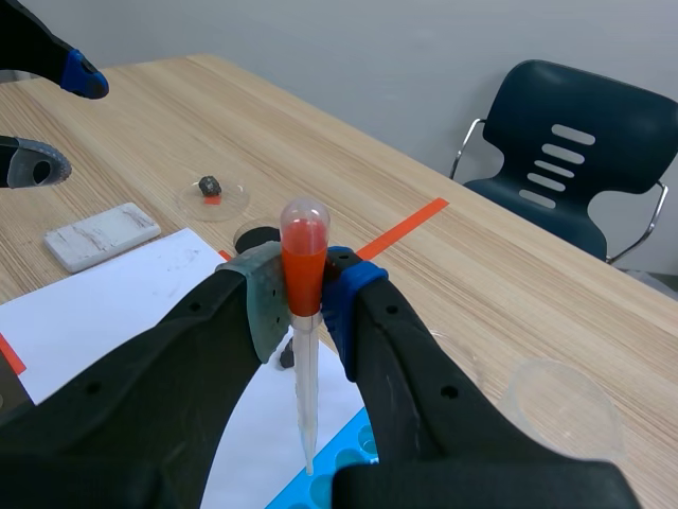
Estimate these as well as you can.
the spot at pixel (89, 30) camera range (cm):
122.6
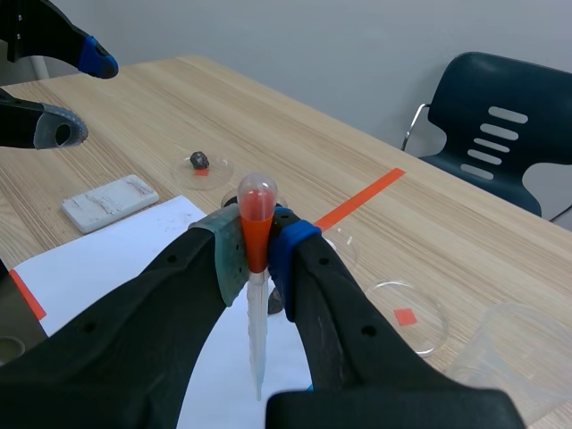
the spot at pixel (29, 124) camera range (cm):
19.7
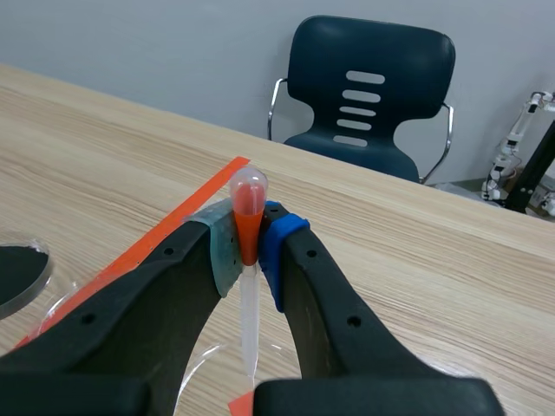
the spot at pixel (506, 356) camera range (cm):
26.1
